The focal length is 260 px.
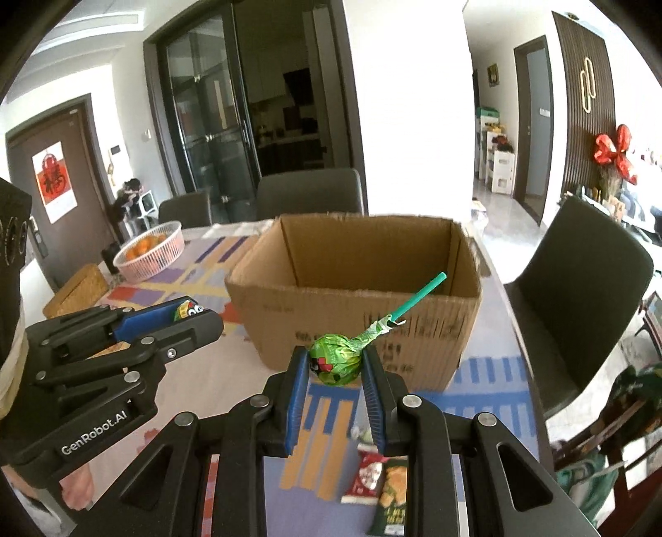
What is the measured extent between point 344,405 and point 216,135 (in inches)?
74.83

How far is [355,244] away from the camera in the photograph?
331mm

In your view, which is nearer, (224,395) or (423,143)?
(224,395)

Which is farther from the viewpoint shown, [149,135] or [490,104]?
[490,104]

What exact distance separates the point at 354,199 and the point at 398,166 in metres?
0.667

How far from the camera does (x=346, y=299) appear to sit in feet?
0.648

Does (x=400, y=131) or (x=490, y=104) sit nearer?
(x=400, y=131)

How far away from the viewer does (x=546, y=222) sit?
1.851m

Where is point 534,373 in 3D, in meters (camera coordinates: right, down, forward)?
(0.499, 0.223, 0.463)

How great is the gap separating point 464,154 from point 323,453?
1.399 m

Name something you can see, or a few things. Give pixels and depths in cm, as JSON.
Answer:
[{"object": "green lollipop", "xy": [336, 360], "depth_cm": 10.6}]

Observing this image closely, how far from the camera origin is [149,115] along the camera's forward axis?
1.269 metres

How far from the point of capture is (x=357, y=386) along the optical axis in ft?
0.950

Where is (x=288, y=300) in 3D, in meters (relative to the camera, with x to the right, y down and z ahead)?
(-0.040, 0.014, 0.217)

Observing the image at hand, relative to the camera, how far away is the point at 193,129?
1.449 m

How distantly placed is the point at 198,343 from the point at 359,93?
1362 millimetres

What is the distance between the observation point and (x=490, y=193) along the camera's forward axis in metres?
2.809

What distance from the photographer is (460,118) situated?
3.190 ft
